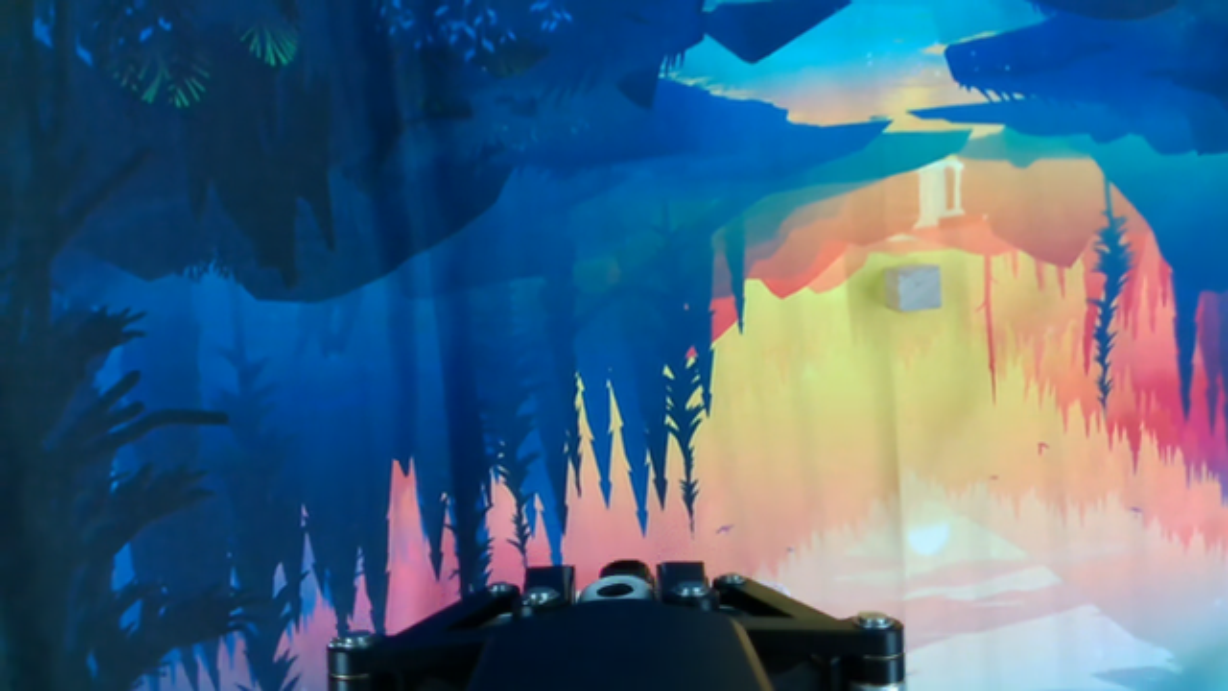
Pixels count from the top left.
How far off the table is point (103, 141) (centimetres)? roughly 0.0cm
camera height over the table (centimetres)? roughly 47.0cm
